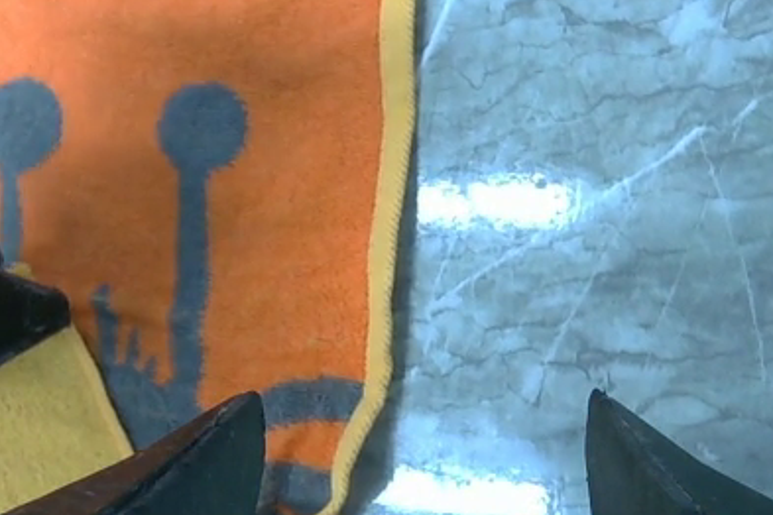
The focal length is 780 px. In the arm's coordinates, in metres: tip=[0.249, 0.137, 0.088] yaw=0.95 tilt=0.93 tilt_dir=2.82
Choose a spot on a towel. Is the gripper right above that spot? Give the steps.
Towel: pixel (138, 59)
Going straight down, the gripper lands at: (535, 383)
Gap right in the image ≈ -0.140 m
Gap up in the image ≈ 0.108 m
Image right, in the arm's axes = (cos(yaw), sin(yaw)) = (cos(0.95), sin(0.95)) = (0.582, 0.813)
Image up, in the arm's axes = (-sin(yaw), cos(yaw)) = (-0.813, 0.582)
Move = gap right * image right + gap up * image up = -0.140 * (0.582, 0.813) + 0.108 * (-0.813, 0.582) = (-0.169, -0.051) m
New position = tip + move = (0.249, 0.137) + (-0.169, -0.051) = (0.080, 0.086) m
Length of the move = sqrt((-0.169)^2 + (-0.051)^2) = 0.177 m
Lined up (within 0.02 m)? 0.177 >= 0.02, so no
